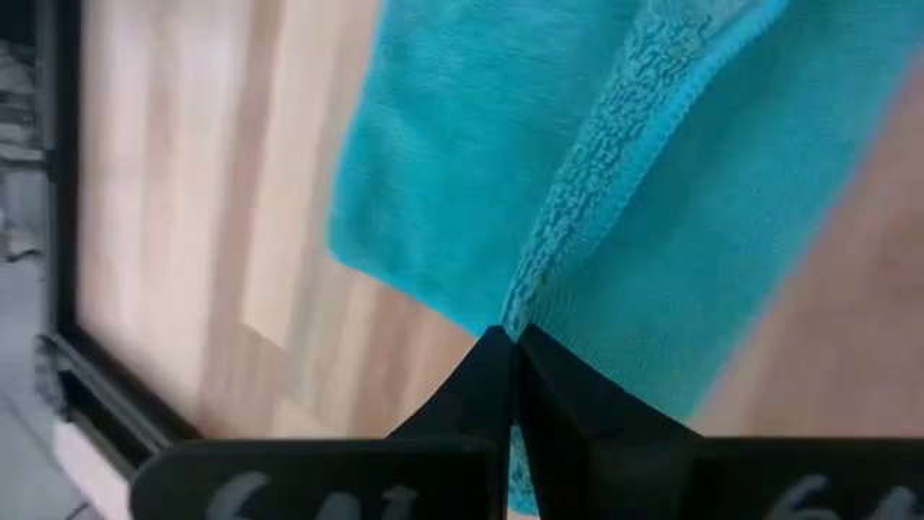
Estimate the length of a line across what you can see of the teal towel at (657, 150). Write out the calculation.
Physical size: about 18.4 cm
Edges: (379, 36), (821, 218)
Size in pixels = sqrt((821 - 379)^2 + (218 - 36)^2) = 478 px
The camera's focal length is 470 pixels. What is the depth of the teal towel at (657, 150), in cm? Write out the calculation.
Depth = focal length * physical size / size in pixels = 470 * 18.4 / 478 = 18.1 cm
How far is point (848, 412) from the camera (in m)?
0.15
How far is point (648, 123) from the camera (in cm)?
12.8
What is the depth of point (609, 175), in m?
0.13
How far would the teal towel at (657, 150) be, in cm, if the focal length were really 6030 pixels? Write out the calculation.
Depth = focal length * physical size / size in pixels = 6030 * 18.4 / 478 = 232.1 cm
